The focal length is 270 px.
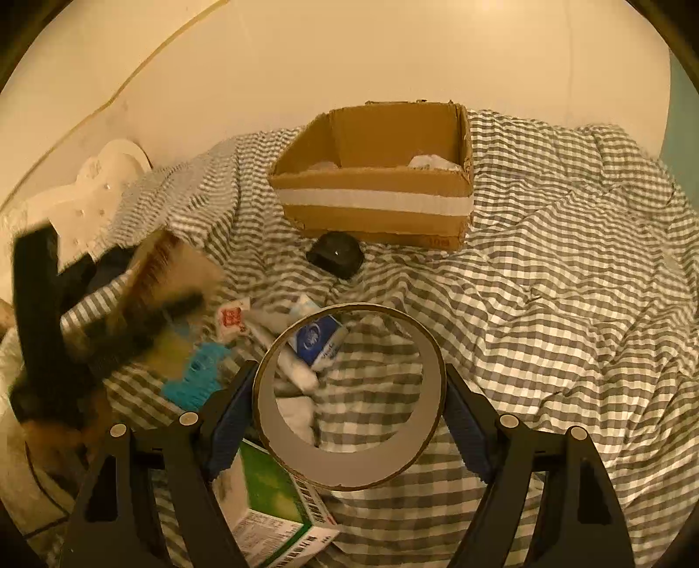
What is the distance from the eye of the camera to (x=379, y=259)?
0.388 meters

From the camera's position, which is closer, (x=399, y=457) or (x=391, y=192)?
(x=399, y=457)

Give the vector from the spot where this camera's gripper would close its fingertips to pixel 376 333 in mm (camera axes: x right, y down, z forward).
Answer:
(26, 2, 114)

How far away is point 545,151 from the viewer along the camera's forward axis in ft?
1.214

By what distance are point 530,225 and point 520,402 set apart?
27.5cm

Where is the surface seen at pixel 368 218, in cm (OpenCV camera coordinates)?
(3.1, -10.2, 37.0)

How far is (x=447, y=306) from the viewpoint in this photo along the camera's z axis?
10.93 inches

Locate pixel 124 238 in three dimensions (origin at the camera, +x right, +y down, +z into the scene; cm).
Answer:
(-76.6, -18.0, 67.9)

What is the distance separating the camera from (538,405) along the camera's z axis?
0.221m

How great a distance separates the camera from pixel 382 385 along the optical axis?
0.213 meters

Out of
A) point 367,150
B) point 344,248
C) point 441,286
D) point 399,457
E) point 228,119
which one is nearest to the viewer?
point 399,457

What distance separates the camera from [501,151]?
403mm

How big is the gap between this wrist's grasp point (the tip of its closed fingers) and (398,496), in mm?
115

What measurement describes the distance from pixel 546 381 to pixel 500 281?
14.6 centimetres

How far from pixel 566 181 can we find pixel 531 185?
0.089m

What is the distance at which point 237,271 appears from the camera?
454 millimetres

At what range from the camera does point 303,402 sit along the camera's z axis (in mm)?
233

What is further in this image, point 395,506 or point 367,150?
point 367,150

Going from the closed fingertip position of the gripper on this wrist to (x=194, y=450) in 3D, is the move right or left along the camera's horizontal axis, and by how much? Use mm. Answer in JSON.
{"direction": "left", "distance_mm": 47}

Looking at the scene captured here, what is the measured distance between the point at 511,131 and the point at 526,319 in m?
0.389

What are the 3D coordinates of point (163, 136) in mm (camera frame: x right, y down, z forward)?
(-795, -672, 818)

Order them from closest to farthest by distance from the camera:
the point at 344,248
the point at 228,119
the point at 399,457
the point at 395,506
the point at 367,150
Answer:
the point at 399,457 < the point at 395,506 < the point at 344,248 < the point at 367,150 < the point at 228,119

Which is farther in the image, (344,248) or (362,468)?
(344,248)

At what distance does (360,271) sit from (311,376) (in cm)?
18.3

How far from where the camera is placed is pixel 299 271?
37.9 centimetres

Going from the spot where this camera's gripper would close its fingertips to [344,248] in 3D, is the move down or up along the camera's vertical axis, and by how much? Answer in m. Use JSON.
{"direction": "up", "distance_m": 0.097}
